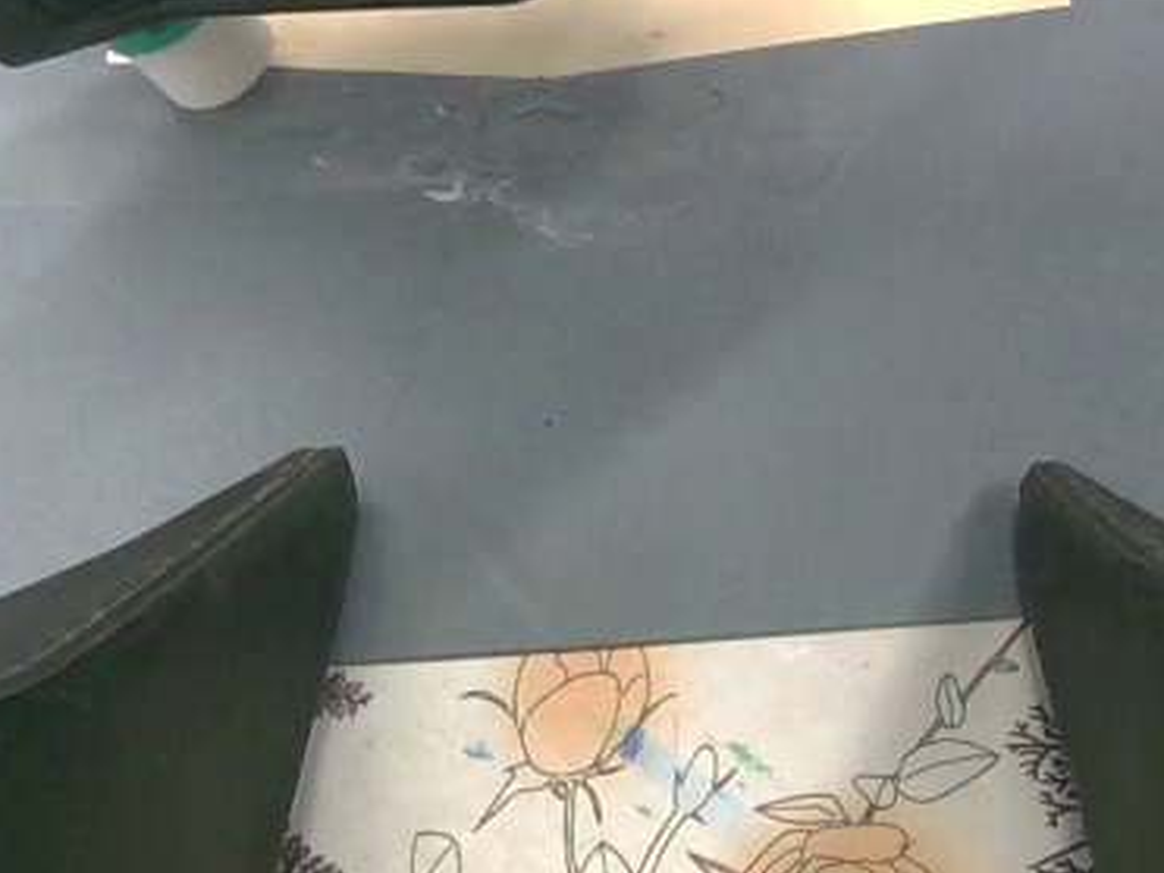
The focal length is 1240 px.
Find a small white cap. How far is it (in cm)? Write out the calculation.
Location: (211, 61)
Opposite edges: (162, 90), (271, 33)
Span in the image = sqrt((271 - 162)^2 + (90 - 33)^2) = 123 px
Actual span ≈ 1.7 cm
Depth = focal length * actual span / span in the image = 1240 * 1.7 / 123 = 17.1 cm
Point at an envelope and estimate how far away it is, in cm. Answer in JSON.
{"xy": [701, 343], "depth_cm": 16.3}
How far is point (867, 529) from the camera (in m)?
0.152
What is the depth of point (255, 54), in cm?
17.4
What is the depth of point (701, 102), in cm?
18.0
